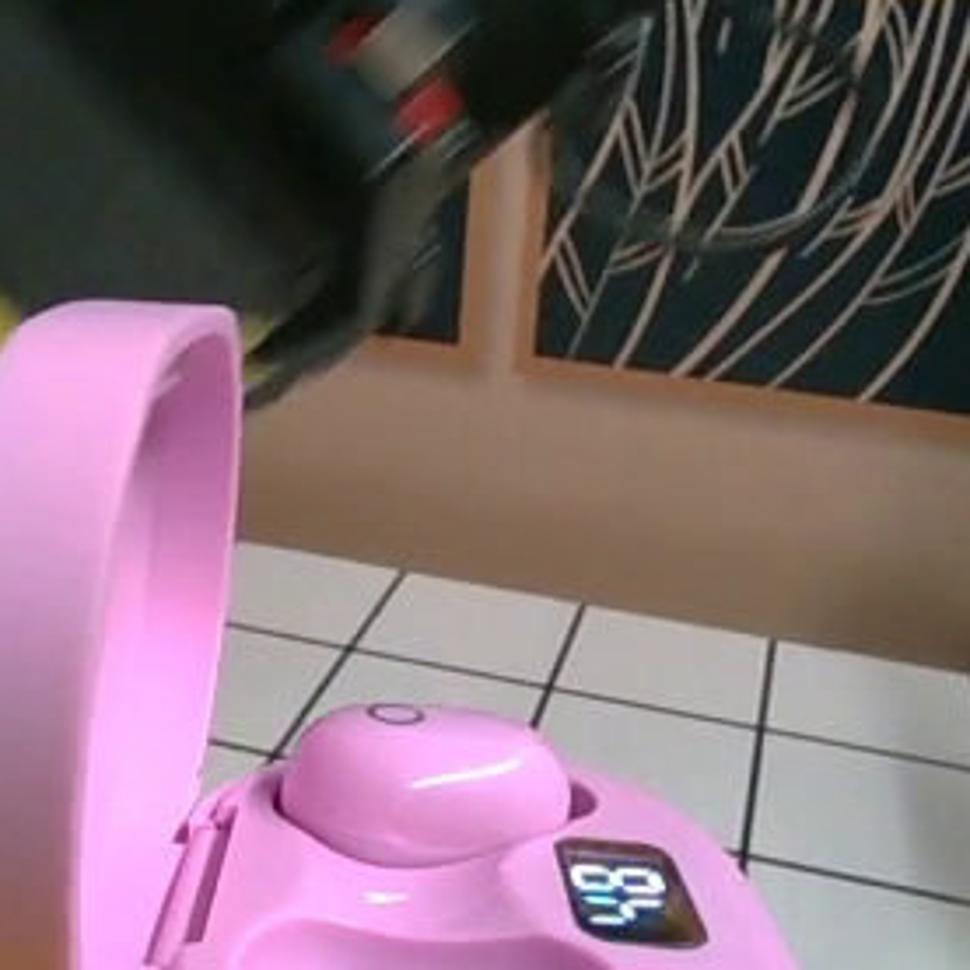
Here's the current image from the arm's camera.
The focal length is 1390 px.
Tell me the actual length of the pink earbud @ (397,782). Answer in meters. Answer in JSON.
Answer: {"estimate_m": 0.021}
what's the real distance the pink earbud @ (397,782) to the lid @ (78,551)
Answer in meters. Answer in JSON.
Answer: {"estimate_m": 0.039}
